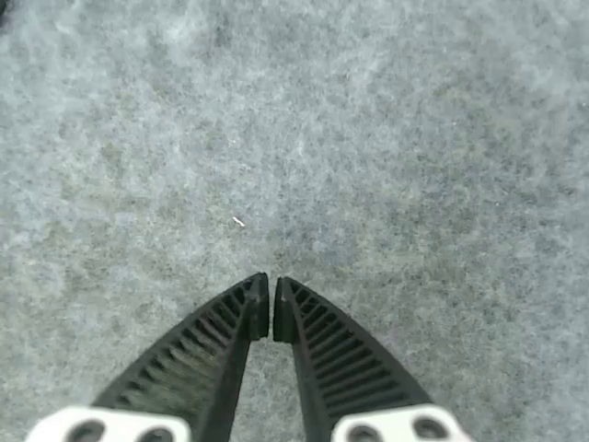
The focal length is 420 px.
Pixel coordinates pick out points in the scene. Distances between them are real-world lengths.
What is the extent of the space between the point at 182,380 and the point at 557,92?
0.157 meters

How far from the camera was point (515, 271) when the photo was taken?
151 mm

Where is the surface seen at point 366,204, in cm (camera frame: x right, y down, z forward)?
(2.7, -0.4, 15.0)

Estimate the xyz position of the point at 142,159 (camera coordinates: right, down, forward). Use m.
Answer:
(-0.052, -0.020, 0.148)

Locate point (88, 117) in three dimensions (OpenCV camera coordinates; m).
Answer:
(-0.071, -0.035, 0.147)

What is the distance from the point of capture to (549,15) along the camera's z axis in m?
0.152

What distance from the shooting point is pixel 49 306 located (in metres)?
0.143

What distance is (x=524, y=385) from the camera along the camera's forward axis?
0.149 metres

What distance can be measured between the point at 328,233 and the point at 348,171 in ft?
0.077

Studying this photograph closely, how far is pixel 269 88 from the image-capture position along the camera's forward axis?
150 mm

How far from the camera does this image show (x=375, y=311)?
0.149m

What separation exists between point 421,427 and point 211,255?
0.092 m

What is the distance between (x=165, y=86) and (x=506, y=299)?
14.4cm

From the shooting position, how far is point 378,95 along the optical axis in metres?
0.151

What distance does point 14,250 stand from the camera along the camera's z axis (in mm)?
143

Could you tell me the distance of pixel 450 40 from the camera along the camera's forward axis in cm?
15.2

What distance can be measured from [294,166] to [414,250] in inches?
2.07

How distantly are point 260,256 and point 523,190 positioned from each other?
0.320 ft
